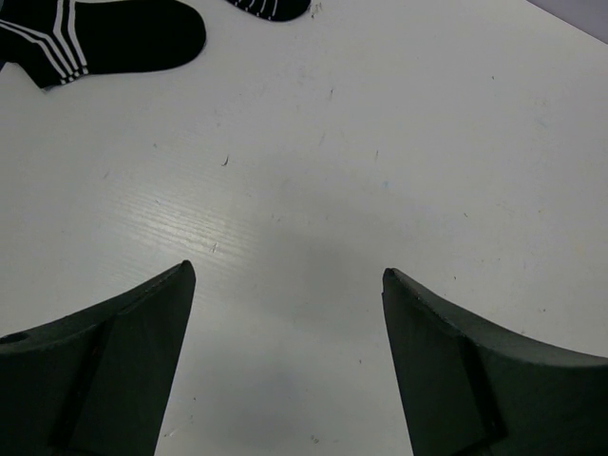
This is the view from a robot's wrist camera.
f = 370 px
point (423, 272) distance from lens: 41 centimeters.
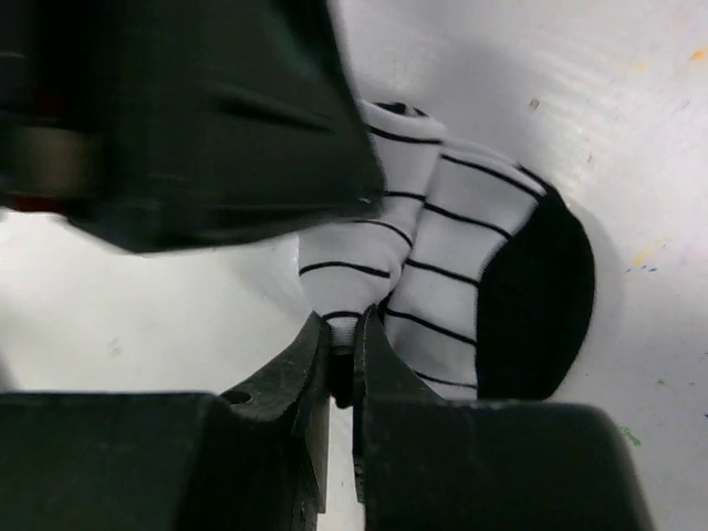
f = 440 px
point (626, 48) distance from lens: 13 centimeters.
